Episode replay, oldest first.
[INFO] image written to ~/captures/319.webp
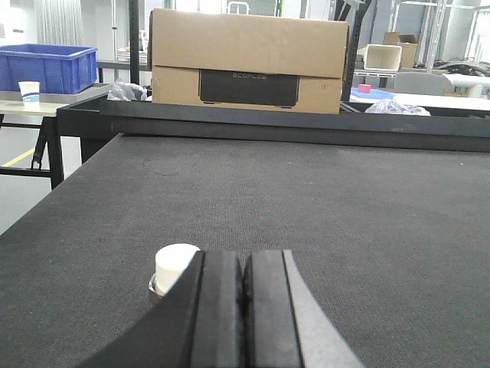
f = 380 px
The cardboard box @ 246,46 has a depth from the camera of eighty-five centimetres.
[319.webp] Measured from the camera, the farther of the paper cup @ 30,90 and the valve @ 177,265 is the paper cup.
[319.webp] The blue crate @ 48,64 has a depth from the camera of one hundred twenty-seven centimetres.
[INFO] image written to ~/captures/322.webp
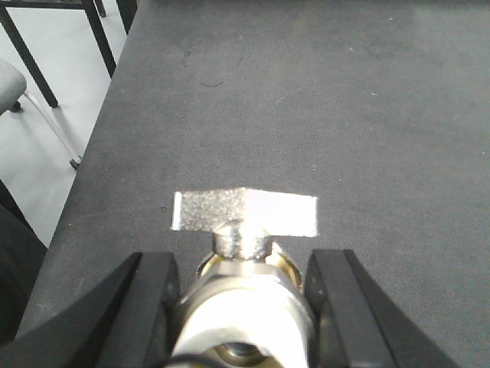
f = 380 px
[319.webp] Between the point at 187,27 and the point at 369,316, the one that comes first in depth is the point at 369,316.
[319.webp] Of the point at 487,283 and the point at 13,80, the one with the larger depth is the point at 13,80.
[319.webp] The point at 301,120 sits eighty-nine centimetres from the camera.
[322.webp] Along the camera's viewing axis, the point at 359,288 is nine centimetres out.
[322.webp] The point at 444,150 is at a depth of forty-eight centimetres.
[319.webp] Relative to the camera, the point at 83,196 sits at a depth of fifty-six centimetres.
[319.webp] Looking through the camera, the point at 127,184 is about sixty-one centimetres away.
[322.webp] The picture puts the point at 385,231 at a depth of forty-one centimetres.
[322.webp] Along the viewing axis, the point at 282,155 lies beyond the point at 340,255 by thirty-eight centimetres.
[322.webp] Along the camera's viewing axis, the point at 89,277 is thirty-eight centimetres out.
